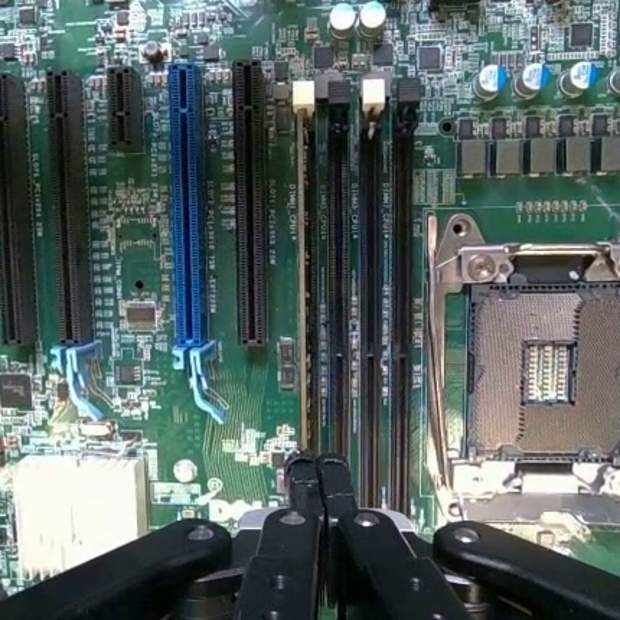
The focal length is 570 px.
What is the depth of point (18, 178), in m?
0.190
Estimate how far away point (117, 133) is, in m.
0.181
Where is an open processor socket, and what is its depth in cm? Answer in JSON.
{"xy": [548, 374], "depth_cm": 18.3}
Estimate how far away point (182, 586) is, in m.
0.094
